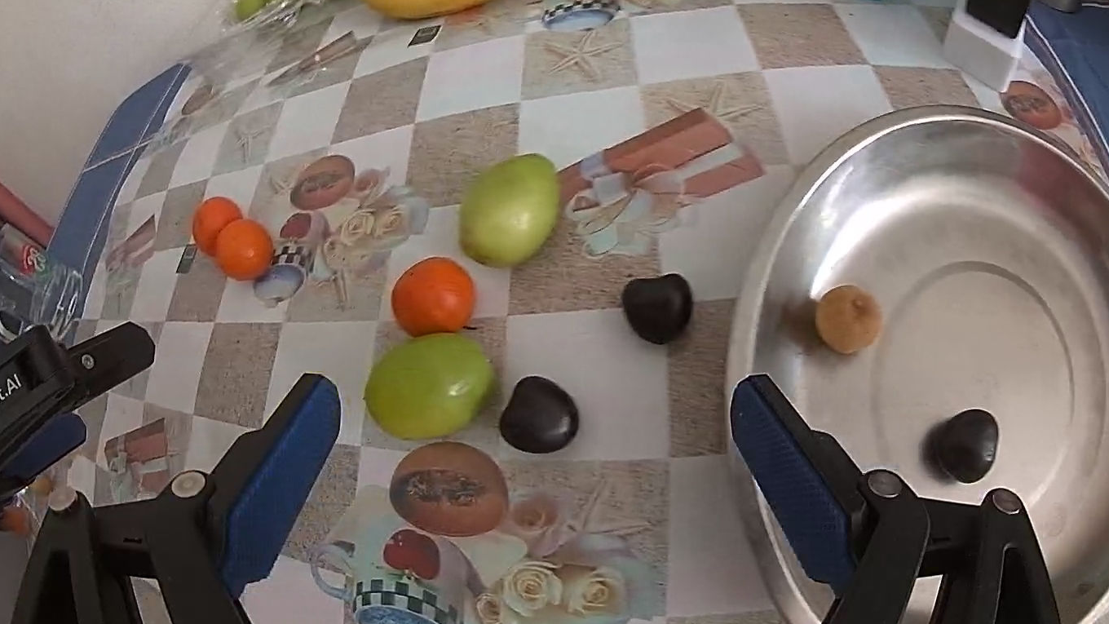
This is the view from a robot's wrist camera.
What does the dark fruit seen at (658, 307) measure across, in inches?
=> approx. 1 inch
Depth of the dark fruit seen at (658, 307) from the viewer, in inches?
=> approx. 7 inches
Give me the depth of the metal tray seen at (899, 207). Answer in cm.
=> approx. 17 centimeters
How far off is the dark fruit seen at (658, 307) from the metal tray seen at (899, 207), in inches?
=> approx. 5 inches
